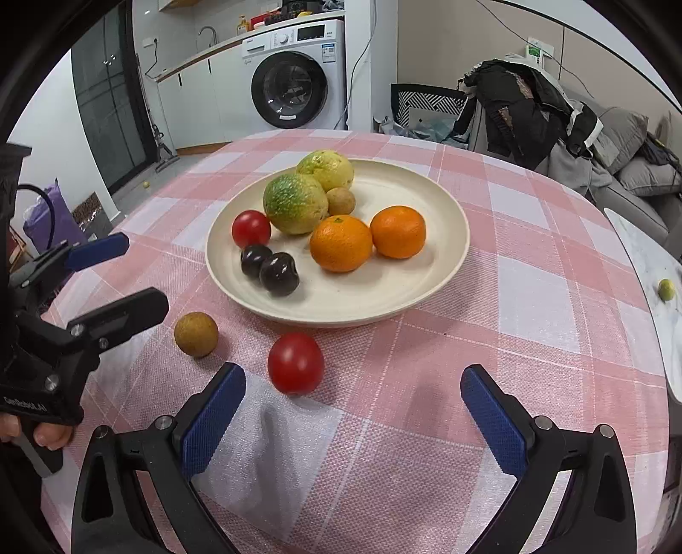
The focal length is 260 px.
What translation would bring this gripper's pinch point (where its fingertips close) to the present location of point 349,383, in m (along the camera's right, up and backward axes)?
(-0.003, -0.012, -0.006)

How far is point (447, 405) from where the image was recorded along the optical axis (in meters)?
0.125

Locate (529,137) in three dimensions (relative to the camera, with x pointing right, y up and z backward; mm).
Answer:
(639, 569, -655)

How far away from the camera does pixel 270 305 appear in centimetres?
16.3

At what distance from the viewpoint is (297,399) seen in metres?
0.130

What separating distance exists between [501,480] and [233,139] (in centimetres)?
217.0

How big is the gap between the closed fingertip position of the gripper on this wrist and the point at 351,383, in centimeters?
1.3

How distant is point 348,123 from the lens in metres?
1.221

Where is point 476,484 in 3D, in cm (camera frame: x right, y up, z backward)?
(6.3, -9.6, -9.5)

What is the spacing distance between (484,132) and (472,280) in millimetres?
1015

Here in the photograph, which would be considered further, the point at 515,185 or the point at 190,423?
the point at 515,185

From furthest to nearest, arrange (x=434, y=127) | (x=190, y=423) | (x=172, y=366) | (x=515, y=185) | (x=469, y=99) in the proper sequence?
1. (x=434, y=127)
2. (x=469, y=99)
3. (x=515, y=185)
4. (x=172, y=366)
5. (x=190, y=423)

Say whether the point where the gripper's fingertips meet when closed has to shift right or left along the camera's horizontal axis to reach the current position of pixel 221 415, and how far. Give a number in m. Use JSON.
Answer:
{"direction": "left", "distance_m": 0.051}

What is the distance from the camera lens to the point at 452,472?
0.101 metres

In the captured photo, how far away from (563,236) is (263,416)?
0.328m

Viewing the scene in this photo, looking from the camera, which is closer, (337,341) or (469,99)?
(337,341)

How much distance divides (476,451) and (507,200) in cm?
27.5

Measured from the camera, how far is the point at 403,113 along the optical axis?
4.816ft

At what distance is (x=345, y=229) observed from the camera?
0.543 feet

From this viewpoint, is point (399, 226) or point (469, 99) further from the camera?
point (469, 99)

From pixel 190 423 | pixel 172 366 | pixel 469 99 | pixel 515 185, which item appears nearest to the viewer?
pixel 190 423

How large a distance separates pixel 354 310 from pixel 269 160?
30.0 centimetres

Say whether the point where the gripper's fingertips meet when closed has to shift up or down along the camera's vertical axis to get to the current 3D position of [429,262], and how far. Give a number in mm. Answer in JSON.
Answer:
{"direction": "up", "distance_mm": 60}

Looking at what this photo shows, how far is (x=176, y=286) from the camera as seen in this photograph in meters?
0.185

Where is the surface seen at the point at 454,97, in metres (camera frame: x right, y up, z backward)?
(0.654, 1.263, -1.229)

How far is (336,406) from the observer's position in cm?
12.8

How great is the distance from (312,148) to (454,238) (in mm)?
294
